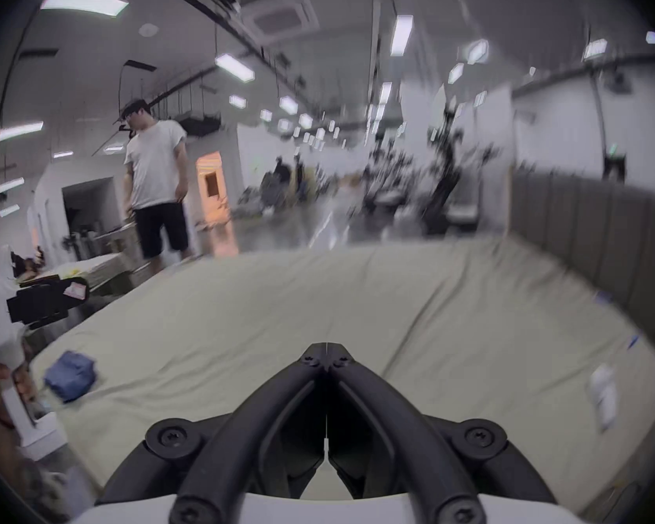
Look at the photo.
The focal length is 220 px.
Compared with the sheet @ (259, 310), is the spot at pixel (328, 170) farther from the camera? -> Yes
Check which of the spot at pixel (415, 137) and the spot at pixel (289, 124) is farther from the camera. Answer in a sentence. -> Looking at the spot at pixel (415, 137) and the spot at pixel (289, 124), the one further back is the spot at pixel (289, 124).
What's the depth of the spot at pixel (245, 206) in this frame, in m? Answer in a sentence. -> The range from the camera to the spot at pixel (245, 206) is 6.78 metres.
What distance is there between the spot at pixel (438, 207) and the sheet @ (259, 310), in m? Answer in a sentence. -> Measured point to point, the spot at pixel (438, 207) and the sheet @ (259, 310) are 2.50 metres apart.
